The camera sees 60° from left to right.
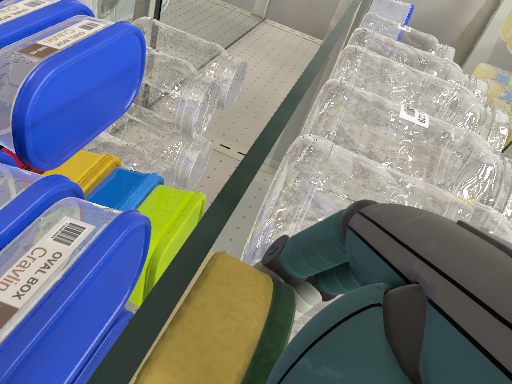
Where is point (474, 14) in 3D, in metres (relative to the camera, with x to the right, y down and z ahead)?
(0.745, -0.605, 1.514)

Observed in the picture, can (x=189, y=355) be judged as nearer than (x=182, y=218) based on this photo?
Yes

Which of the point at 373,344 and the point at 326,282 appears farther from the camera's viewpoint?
the point at 326,282

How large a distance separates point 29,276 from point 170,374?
168mm

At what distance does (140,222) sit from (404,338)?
0.791 feet

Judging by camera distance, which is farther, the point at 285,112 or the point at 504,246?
the point at 285,112

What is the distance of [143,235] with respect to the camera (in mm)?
316

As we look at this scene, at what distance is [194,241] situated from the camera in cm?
13.8

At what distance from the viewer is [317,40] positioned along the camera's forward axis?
1643 millimetres

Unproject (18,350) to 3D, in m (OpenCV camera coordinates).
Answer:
(-0.110, 0.073, 0.206)

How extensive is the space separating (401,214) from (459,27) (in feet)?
5.579

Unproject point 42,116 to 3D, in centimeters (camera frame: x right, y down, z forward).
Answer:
(-16.0, -5.6, 33.2)

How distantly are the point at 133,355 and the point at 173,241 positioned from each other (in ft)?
0.902

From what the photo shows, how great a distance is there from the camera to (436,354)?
0.213 feet

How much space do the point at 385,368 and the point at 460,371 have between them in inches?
0.52

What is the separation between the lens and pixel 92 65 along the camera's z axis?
1.207 ft

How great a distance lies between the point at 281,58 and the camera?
4.619ft

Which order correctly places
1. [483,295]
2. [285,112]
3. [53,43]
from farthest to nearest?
[53,43] > [285,112] > [483,295]

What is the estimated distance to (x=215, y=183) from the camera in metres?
0.825

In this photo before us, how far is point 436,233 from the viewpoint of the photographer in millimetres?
86

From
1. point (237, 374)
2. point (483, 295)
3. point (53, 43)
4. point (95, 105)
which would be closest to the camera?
point (483, 295)

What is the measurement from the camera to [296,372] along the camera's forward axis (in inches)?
3.09

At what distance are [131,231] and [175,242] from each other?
0.104 metres
